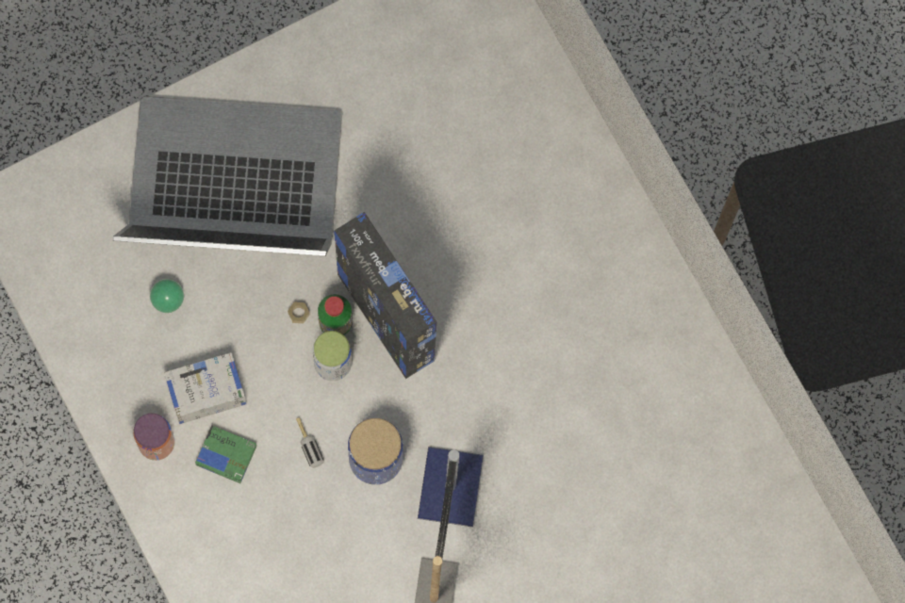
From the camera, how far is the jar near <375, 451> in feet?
15.6 feet
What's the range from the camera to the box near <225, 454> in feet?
16.0 feet
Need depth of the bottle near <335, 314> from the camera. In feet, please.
15.9 feet
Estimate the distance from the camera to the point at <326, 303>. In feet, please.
15.9 feet
